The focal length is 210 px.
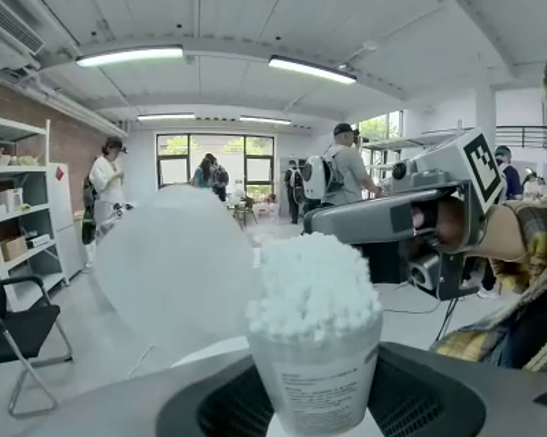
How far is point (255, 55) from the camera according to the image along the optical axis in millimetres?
2342

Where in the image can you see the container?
(320,382)

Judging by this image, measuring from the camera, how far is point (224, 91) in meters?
3.81

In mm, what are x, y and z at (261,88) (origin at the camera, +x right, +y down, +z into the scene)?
(-306, -2475, 3737)

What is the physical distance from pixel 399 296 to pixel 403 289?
0.17m

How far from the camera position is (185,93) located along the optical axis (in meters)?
3.84

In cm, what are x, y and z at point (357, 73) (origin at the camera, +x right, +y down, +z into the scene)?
(119.5, -233.6, 278.7)

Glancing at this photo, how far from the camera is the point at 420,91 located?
112.25 inches

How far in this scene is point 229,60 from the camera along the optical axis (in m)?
2.79

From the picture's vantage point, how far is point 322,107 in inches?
177.70

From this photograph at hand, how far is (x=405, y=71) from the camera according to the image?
8.024ft

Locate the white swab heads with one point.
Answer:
(313, 282)

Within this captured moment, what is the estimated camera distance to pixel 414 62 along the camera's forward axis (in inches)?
83.73

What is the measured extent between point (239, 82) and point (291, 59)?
1.63 meters
